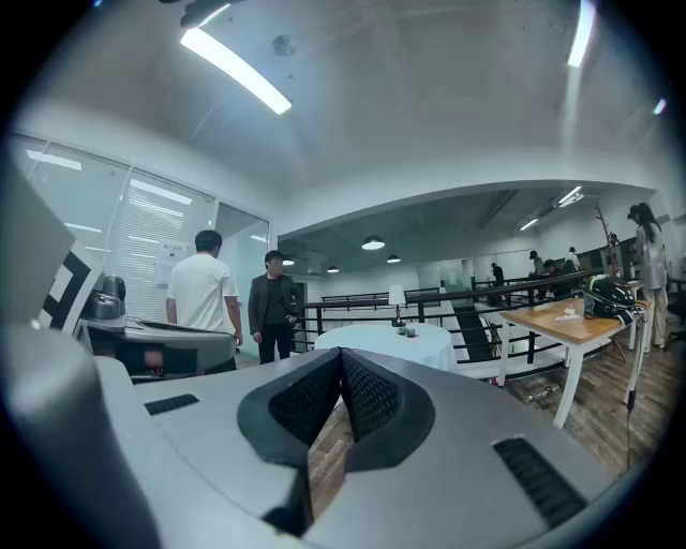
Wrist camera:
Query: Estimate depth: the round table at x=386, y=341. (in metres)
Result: 1.03
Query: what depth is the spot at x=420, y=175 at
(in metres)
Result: 1.68
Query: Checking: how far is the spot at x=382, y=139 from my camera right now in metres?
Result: 1.96
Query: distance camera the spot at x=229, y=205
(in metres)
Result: 1.80
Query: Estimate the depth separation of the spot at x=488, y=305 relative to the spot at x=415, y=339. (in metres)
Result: 3.23
